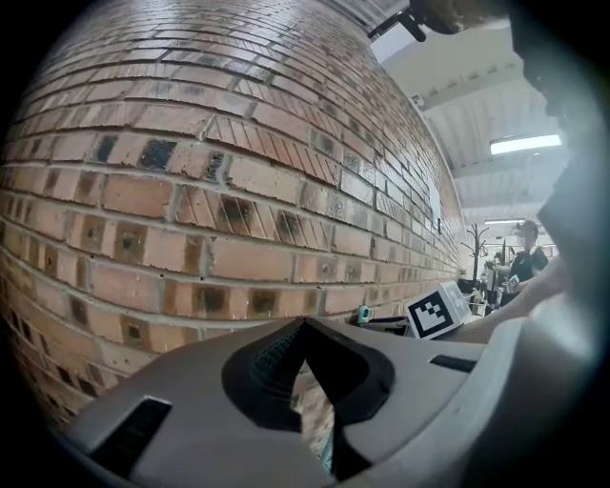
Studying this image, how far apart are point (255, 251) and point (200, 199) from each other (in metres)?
0.100

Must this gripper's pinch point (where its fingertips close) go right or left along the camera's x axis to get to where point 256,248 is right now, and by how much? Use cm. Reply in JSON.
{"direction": "left", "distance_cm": 7.5}

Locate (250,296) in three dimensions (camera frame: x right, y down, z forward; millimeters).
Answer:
(-77, 74, 187)

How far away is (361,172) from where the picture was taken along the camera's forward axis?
308 mm

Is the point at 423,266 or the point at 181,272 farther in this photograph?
the point at 423,266

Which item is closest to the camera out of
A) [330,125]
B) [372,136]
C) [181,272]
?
[181,272]

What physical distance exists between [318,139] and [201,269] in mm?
299

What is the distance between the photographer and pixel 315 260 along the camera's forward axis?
24.2cm

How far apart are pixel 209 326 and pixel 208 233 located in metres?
0.124

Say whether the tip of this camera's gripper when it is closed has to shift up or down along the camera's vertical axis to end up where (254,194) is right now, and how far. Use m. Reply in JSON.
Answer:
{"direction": "up", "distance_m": 0.123}

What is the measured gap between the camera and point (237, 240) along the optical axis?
180mm

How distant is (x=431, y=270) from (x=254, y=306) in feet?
2.792

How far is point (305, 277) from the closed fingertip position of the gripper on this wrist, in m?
0.122

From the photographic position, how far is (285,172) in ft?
0.702

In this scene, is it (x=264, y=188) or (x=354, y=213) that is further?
(x=354, y=213)

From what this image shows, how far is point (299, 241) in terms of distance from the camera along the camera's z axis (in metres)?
0.226

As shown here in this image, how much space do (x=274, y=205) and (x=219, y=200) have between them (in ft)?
0.253

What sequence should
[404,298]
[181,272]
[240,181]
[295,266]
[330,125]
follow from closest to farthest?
[181,272]
[240,181]
[295,266]
[330,125]
[404,298]

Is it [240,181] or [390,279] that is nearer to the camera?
[240,181]

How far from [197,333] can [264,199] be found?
209 mm

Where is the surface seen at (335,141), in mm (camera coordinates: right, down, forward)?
(64, -220, 268)

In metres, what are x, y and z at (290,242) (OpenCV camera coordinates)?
(-0.023, -0.002, 0.218)

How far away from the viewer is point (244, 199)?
0.604 feet

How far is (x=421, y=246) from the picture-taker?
1.681ft

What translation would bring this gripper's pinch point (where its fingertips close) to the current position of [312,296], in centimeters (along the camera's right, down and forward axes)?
(0.4, 3.8, 12.8)

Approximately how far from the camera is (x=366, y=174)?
31.7 cm

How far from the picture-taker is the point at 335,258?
0.264 meters
